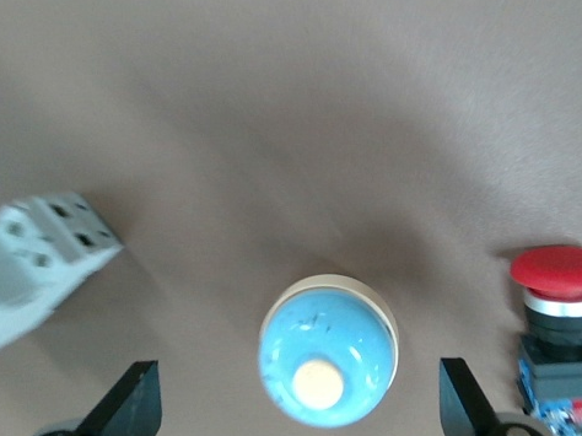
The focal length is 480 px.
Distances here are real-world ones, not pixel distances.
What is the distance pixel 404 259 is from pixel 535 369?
6.8 cm

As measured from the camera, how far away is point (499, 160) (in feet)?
0.64

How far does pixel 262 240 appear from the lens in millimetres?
226

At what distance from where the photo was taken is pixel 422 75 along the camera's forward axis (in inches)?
7.68

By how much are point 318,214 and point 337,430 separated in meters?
0.11

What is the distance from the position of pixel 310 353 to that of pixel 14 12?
0.21m

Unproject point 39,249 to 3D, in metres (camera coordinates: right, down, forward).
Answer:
(-0.104, 0.013, 0.206)

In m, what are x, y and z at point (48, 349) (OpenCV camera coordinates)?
(-0.128, 0.070, 0.266)

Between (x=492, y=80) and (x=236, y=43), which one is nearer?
(x=492, y=80)

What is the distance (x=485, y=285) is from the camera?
205 millimetres

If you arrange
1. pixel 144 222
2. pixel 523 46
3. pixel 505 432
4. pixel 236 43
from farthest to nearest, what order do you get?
pixel 144 222
pixel 236 43
pixel 523 46
pixel 505 432

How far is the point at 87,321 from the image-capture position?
258 millimetres

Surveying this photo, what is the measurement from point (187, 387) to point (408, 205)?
145mm

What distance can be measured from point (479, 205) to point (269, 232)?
0.313 feet

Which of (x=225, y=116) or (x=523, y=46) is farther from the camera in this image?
(x=225, y=116)

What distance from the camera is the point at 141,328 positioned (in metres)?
0.25

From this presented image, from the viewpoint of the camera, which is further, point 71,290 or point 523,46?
point 71,290

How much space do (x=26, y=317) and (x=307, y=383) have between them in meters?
0.14

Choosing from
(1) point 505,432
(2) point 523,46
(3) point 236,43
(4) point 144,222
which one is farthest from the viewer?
(4) point 144,222

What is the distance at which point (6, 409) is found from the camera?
0.920 feet

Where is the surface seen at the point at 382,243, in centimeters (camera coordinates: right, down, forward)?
(4.1, 1.1, 21.3)

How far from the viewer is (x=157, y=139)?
0.23m

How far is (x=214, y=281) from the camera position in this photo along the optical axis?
0.775ft
